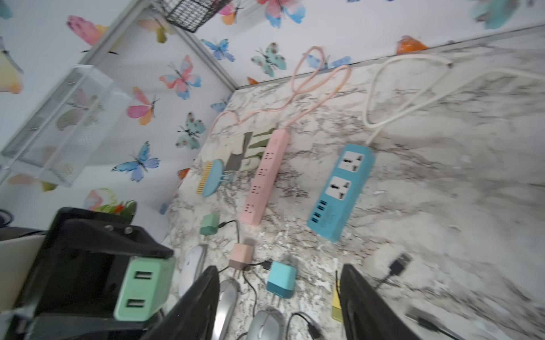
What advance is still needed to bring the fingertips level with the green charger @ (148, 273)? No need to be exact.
around 32 millimeters
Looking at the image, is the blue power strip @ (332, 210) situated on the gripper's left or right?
right
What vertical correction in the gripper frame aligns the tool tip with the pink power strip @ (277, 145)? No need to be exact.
71 millimeters down
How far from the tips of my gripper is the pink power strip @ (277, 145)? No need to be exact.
around 379 millimeters
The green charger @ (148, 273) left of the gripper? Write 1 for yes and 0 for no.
1
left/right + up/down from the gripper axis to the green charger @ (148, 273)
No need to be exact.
95 millimeters to the left, then 41 millimeters down
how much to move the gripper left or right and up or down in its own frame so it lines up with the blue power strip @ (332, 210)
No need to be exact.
92 millimeters to the right, then 106 millimeters down
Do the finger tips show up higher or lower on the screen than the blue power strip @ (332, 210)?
lower
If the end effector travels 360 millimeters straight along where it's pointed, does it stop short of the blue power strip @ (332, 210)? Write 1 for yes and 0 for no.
0
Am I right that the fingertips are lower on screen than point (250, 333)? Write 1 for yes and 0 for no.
0
